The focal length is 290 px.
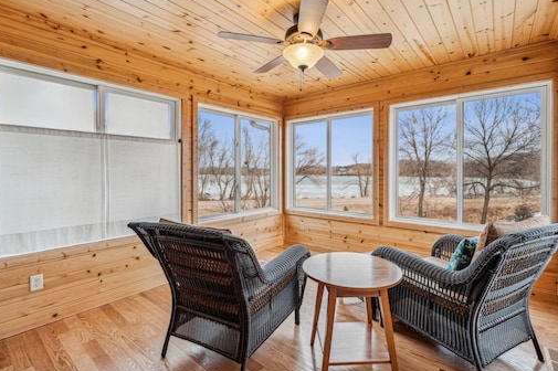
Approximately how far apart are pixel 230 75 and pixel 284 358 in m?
3.09

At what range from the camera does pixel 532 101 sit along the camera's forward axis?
2809 millimetres

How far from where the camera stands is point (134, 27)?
244 cm

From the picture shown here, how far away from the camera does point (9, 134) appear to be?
2340 mm

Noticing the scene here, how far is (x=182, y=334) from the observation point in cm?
199

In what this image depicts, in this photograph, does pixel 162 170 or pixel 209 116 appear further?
pixel 209 116

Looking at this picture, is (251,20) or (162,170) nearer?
(251,20)

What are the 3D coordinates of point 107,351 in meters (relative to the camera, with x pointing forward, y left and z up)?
(2.18, 1.20, -1.16)

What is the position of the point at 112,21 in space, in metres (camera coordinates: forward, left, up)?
(2.36, 1.36, 1.35)

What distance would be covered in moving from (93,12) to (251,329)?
2.56m

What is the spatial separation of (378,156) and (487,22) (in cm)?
186

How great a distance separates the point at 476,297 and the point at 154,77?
341cm

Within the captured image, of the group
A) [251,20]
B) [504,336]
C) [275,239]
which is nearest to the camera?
[504,336]

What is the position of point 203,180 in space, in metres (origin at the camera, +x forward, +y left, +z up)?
(3.86, 0.98, 0.08)

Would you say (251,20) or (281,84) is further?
(281,84)

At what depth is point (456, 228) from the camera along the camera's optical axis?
3.19 meters

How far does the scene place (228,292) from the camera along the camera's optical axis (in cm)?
173

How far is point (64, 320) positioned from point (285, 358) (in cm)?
196

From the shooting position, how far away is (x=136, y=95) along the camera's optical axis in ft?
10.1

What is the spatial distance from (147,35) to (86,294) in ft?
7.89

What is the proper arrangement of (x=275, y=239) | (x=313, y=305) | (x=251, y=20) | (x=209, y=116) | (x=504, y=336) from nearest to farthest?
(x=504, y=336)
(x=251, y=20)
(x=313, y=305)
(x=209, y=116)
(x=275, y=239)

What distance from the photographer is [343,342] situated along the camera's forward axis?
6.65ft

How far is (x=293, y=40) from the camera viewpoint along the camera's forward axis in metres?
1.95
